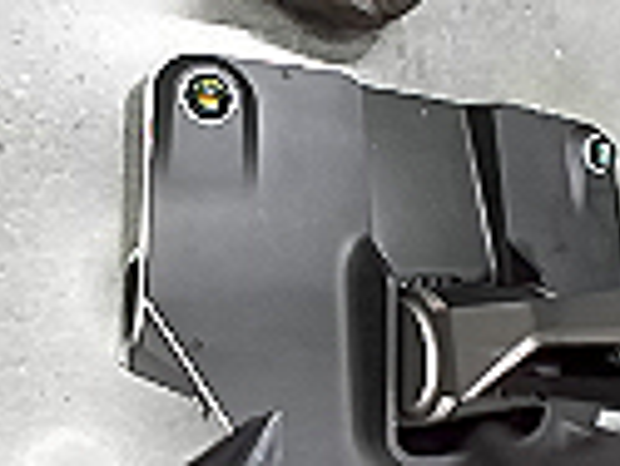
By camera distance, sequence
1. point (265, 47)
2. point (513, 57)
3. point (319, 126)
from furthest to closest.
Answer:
1. point (513, 57)
2. point (265, 47)
3. point (319, 126)

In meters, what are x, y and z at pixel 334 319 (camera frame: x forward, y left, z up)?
(0.448, -0.025, -0.087)

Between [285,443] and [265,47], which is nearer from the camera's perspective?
[285,443]

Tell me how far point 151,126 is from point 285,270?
18.6 centimetres

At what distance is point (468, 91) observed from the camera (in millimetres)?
921

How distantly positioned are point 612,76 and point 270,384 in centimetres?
115.3

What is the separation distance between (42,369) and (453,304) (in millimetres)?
580

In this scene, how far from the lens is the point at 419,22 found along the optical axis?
34.77 inches

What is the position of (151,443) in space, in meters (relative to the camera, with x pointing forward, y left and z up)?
(0.702, 0.240, -0.321)

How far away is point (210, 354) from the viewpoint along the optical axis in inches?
16.28

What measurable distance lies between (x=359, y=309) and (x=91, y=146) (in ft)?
1.595

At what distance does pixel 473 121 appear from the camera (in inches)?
24.03

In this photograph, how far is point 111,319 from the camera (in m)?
0.690

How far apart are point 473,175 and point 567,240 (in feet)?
0.509

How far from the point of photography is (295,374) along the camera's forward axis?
16.87 inches

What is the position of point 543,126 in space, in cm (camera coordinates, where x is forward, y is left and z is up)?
(61.0, -32.7, 15.0)

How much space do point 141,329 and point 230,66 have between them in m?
0.271

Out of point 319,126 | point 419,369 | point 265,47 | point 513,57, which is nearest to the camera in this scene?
point 419,369

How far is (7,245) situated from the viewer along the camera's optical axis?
2.150 ft

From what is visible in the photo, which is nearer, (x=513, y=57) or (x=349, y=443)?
(x=349, y=443)

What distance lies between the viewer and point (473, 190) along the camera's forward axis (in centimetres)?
58.9

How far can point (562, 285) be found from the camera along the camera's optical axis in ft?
1.862
